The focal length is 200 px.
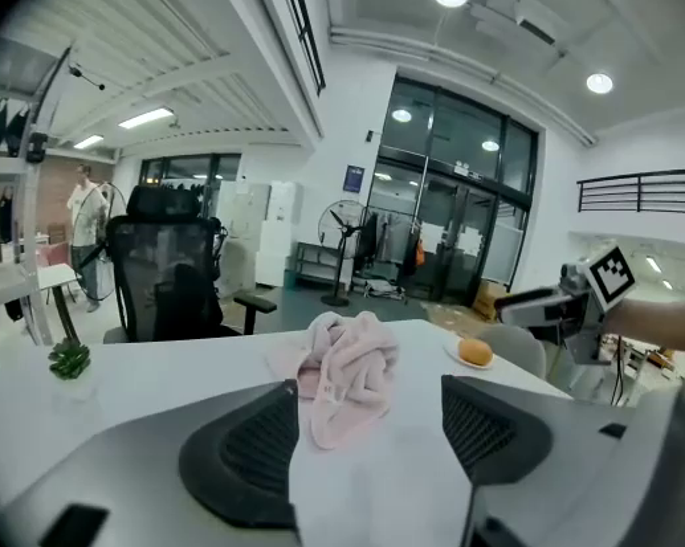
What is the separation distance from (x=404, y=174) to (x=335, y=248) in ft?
6.205

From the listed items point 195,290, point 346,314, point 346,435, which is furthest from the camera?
point 346,314

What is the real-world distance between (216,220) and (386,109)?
342.8 centimetres

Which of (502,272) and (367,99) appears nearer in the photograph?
(367,99)

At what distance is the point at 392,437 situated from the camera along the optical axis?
0.224 m

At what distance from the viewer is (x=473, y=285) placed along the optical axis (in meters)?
3.514

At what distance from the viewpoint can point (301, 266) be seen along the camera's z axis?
3443mm

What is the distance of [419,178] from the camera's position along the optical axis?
10.971 feet

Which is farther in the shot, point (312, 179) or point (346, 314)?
point (312, 179)

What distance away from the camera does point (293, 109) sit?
2013mm

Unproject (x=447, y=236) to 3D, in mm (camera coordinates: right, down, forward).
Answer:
(1973, -733, 3451)

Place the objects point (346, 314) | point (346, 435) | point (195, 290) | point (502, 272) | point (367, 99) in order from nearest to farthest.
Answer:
point (346, 435) < point (195, 290) < point (346, 314) < point (367, 99) < point (502, 272)

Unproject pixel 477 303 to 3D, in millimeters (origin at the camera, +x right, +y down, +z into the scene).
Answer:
(2654, 589, 3365)

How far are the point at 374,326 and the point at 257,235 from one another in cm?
315.8

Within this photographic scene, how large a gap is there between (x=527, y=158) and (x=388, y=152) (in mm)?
3413

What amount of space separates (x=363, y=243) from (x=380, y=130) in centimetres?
205.8

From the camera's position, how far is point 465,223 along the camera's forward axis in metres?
3.395

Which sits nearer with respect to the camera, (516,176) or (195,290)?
(195,290)

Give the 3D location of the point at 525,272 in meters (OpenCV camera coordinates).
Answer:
(3.690, -0.074, 3.073)

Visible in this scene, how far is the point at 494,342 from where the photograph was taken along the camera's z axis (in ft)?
2.014

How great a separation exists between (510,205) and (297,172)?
4.344m

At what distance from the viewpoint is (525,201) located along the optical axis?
3.142m

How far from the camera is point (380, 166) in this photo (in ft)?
11.027
